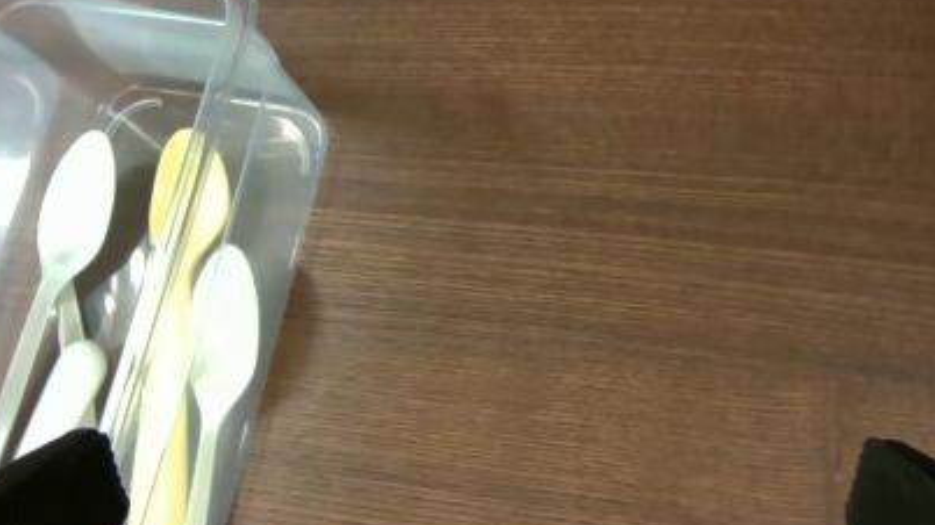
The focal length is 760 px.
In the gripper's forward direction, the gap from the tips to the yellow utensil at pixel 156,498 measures 130 mm.
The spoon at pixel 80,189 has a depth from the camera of 302 mm.
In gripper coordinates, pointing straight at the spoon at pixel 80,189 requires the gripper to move down.
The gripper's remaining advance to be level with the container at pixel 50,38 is 225 mm.
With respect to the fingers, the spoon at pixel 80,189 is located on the left.
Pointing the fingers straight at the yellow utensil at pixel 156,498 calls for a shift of 120 mm to the left and 143 mm down.
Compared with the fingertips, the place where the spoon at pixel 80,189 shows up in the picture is higher.
